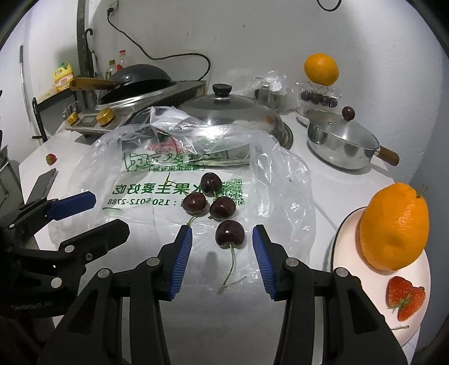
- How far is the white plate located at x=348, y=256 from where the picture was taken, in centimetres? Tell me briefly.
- 13.8 centimetres from the camera.
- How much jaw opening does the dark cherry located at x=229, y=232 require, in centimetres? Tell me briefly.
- 2.9 centimetres or so.
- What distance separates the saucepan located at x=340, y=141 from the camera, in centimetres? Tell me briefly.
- 23.4 centimetres from the camera.
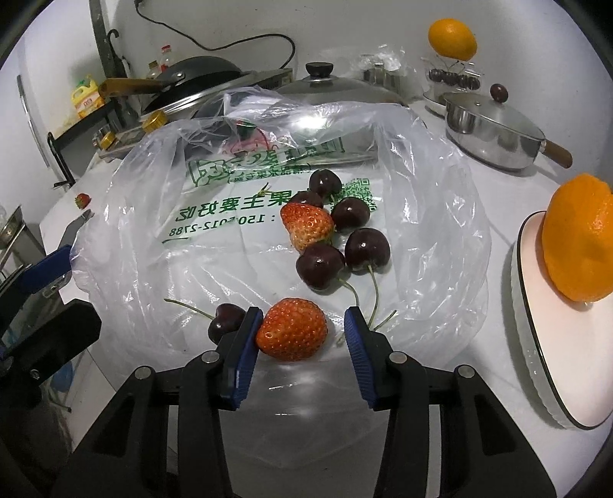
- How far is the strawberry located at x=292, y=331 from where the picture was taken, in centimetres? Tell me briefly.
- 10.0 centimetres from the camera.
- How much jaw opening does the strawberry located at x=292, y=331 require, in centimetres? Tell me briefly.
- 3.0 centimetres or so.
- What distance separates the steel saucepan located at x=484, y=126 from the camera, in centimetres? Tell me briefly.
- 19.0 centimetres from the camera.
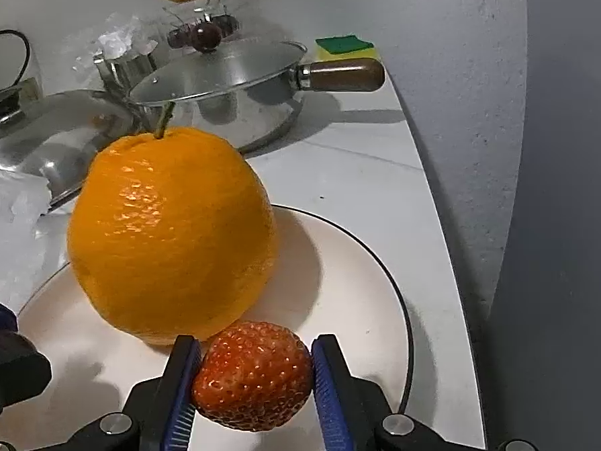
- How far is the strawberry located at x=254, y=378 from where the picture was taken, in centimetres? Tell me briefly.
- 10.0 centimetres from the camera.
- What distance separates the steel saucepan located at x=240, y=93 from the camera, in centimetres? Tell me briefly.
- 30.5 centimetres from the camera.
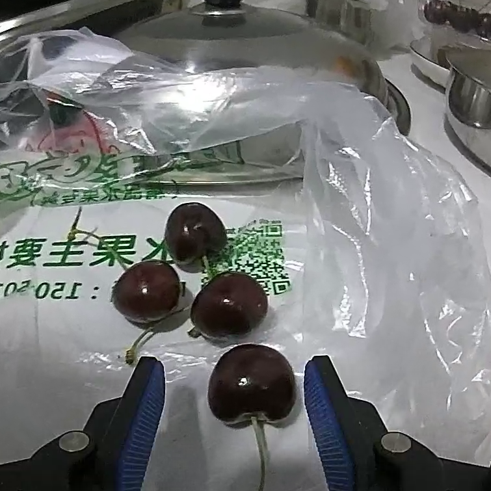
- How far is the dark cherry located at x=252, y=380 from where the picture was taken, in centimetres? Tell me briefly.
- 12.2 centimetres from the camera.
